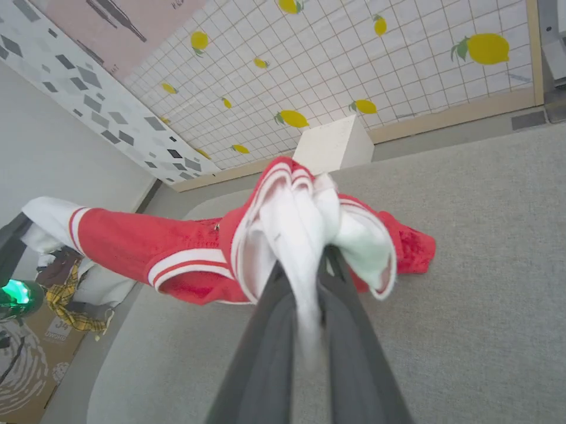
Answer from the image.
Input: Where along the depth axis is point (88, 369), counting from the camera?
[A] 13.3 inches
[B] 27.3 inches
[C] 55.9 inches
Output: [C] 55.9 inches
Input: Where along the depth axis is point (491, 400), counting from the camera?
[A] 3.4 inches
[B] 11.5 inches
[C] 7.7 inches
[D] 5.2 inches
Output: [C] 7.7 inches
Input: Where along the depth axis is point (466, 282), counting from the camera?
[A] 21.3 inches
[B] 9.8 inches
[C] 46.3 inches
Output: [B] 9.8 inches
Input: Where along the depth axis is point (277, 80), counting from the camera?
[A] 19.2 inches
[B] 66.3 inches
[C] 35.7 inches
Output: [C] 35.7 inches
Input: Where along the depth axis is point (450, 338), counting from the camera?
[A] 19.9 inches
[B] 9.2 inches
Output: [B] 9.2 inches
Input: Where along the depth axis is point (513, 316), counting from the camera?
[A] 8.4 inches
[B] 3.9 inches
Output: [A] 8.4 inches
